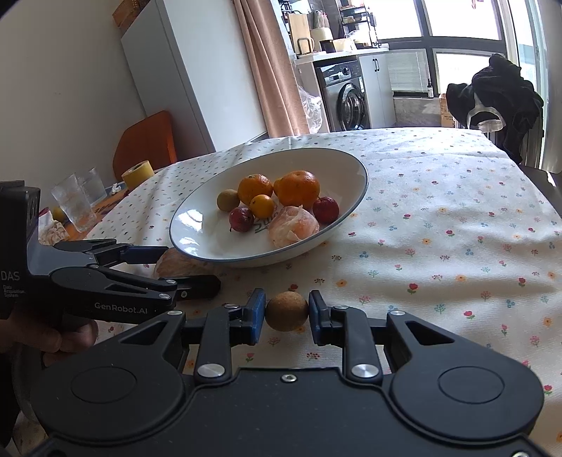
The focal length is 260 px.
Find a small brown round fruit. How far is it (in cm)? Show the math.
Position in the image: (287, 308)
Edges: (286, 291), (286, 331)
Apparent span = 331 − 291 = 40 px
Physical span ≈ 2.0 cm
Depth = focal length × physical span ÷ apparent span = 260 × 2.0 ÷ 40 = 13.0 cm
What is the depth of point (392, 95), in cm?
231.5
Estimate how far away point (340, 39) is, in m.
1.589
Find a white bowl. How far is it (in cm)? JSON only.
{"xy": [200, 229], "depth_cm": 27.7}
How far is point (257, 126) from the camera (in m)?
1.203
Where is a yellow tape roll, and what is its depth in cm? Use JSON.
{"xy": [141, 172], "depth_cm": 54.6}
